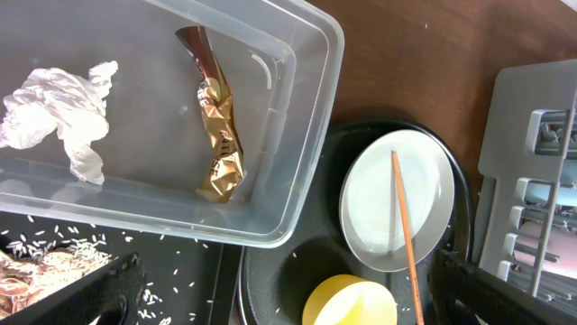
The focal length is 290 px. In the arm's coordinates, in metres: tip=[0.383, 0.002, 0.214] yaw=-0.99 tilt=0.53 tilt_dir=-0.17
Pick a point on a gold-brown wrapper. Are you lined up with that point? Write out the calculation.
Gold-brown wrapper: pixel (225, 175)
Spot straight below the gripper: (210, 183)
Offset right in the image: about 0.014 m
Offset up in the image: about 0.008 m
Image right, in the arm's axes = (cos(yaw), sin(yaw)) = (cos(-0.99), sin(-0.99)) = (0.549, -0.836)
Image up, in the arm's axes = (-sin(yaw), cos(yaw)) = (0.836, 0.549)
Move = offset right * image right + offset up * image up = 0.014 * (0.549, -0.836) + 0.008 * (0.836, 0.549) = (0.014, -0.007) m
New position = tip + move = (0.383, 0.002) + (0.014, -0.007) = (0.397, -0.005) m
Distance to move = sqrt(0.014^2 + (-0.007)^2) = 0.016 m
Lined up (within 0.02 m)? 0.016 < 0.02, so yes
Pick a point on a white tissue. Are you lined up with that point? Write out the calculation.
White tissue: pixel (57, 103)
Spot straight below the gripper: (210, 183)
Offset right in the image: about -0.111 m
Offset up in the image: about 0.067 m
Image right, in the arm's axes = (cos(yaw), sin(yaw)) = (cos(-0.99), sin(-0.99)) = (0.549, -0.836)
Image up, in the arm's axes = (-sin(yaw), cos(yaw)) = (0.836, 0.549)
Move = offset right * image right + offset up * image up = -0.111 * (0.549, -0.836) + 0.067 * (0.836, 0.549) = (-0.005, 0.130) m
New position = tip + move = (0.383, 0.002) + (-0.005, 0.130) = (0.378, 0.132) m
Distance to move = sqrt((-0.005)^2 + 0.130^2) = 0.130 m
Lined up (within 0.02 m)? 0.130 >= 0.02, so no
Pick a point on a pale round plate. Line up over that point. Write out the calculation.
Pale round plate: pixel (371, 225)
Spot straight below the gripper: (210, 183)
Offset right in the image: about 0.210 m
Offset up in the image: about -0.071 m
Image right, in the arm's axes = (cos(yaw), sin(yaw)) = (cos(-0.99), sin(-0.99)) = (0.549, -0.836)
Image up, in the arm's axes = (-sin(yaw), cos(yaw)) = (0.836, 0.549)
Move = offset right * image right + offset up * image up = 0.210 * (0.549, -0.836) + (-0.071) * (0.836, 0.549) = (0.056, -0.215) m
New position = tip + move = (0.383, 0.002) + (0.056, -0.215) = (0.439, -0.213) m
Distance to move = sqrt(0.056^2 + (-0.215)^2) = 0.222 m
Lined up to begin with (within 0.02 m)? 0.222 >= 0.02, so no
